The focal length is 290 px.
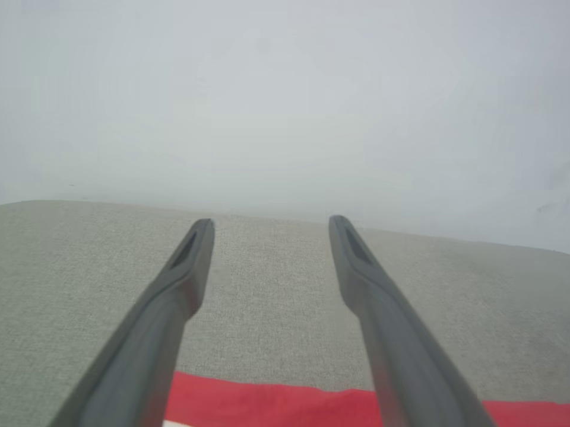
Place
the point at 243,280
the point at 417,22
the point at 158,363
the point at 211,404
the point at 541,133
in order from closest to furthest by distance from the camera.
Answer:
the point at 158,363, the point at 211,404, the point at 243,280, the point at 417,22, the point at 541,133

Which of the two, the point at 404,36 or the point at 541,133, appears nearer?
the point at 404,36

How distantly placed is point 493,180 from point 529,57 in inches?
10.39

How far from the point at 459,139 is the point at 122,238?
0.662 meters

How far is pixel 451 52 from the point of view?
524 millimetres

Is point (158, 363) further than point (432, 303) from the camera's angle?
No

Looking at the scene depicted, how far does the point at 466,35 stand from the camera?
0.513 meters

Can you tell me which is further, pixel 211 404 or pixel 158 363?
pixel 211 404

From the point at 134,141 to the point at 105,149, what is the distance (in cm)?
6.4

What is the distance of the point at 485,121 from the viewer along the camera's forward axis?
59.5 cm

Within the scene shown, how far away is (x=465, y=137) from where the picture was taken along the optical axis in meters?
0.611

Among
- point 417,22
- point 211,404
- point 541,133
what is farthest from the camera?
point 541,133

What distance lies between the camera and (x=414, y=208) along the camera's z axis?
693mm

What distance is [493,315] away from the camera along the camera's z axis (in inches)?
13.77

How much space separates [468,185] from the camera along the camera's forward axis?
2.199 ft

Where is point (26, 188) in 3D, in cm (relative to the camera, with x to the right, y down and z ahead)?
(-57.1, -5.5, 62.2)

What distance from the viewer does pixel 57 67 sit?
19.87 inches

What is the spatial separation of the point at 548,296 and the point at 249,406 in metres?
0.447

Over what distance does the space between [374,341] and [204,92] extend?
563mm

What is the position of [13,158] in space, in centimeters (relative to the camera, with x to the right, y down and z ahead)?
(-56.9, -11.6, 58.6)

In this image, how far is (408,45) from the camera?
51.5 centimetres

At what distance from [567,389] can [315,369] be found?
25.7 cm

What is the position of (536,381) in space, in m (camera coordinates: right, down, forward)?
(0.250, 0.168, 0.279)
